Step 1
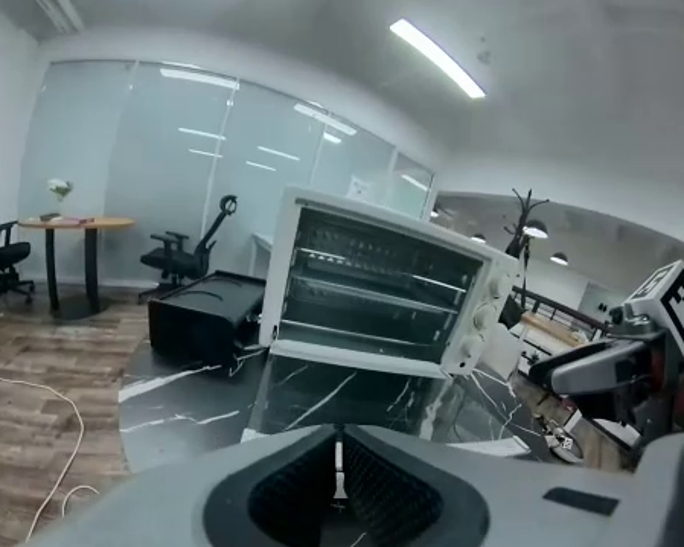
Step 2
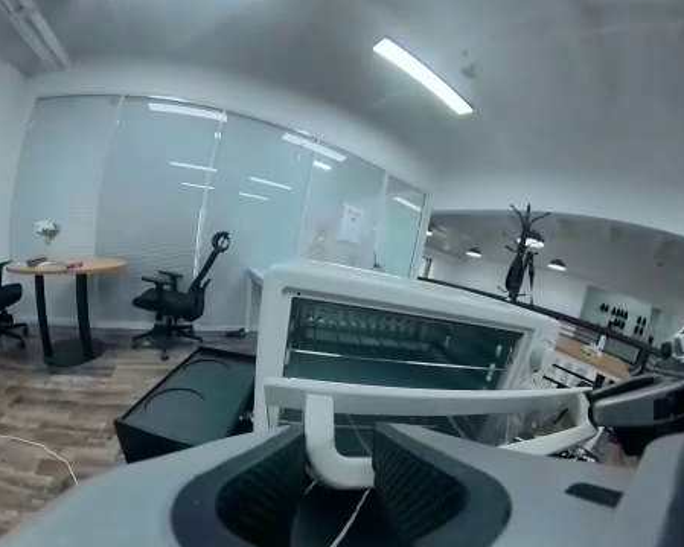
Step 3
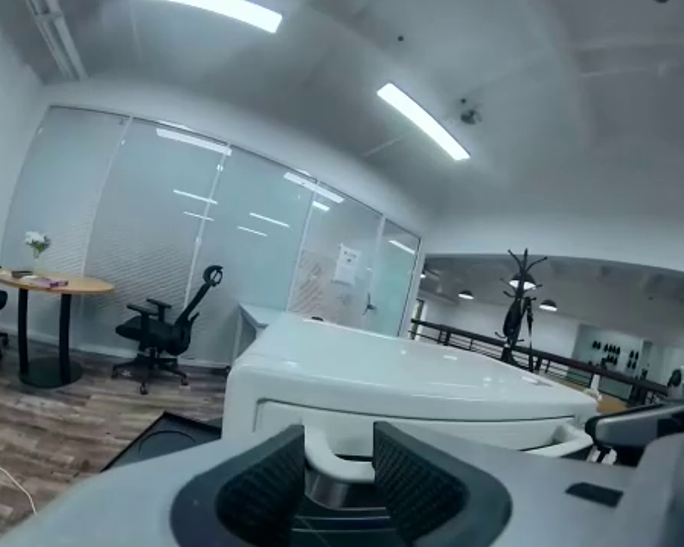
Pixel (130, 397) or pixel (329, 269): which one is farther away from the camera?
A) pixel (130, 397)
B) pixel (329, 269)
B
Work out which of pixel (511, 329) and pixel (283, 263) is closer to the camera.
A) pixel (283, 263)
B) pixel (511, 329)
B
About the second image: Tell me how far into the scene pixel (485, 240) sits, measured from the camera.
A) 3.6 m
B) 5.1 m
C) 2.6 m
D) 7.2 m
A
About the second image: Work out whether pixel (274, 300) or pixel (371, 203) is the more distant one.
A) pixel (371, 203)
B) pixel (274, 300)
A
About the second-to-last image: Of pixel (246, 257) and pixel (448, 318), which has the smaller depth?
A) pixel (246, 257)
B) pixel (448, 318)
B
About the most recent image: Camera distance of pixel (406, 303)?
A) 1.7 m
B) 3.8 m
B
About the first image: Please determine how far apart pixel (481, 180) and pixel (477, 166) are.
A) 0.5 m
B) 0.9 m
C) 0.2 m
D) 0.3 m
D
